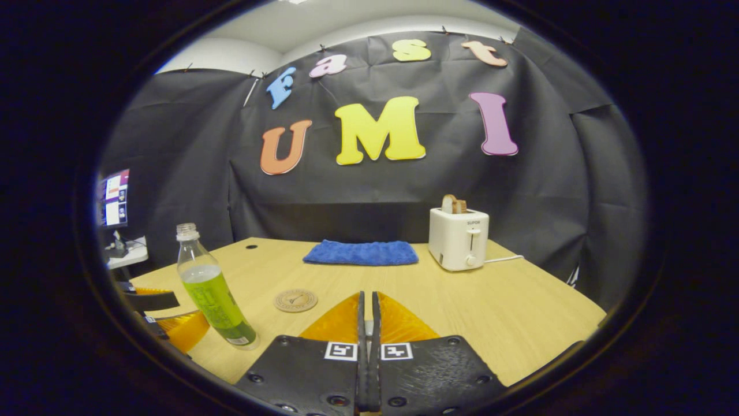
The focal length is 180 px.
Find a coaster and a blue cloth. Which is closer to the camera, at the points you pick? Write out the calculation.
Coaster: at (295, 300), depth ≈ 30.1 cm
Blue cloth: at (361, 253), depth ≈ 55.7 cm
Comparison: 30.1 < 55.7
Closer: coaster
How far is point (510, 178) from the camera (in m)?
0.523
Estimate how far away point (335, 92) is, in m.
0.709
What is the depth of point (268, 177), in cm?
81.5
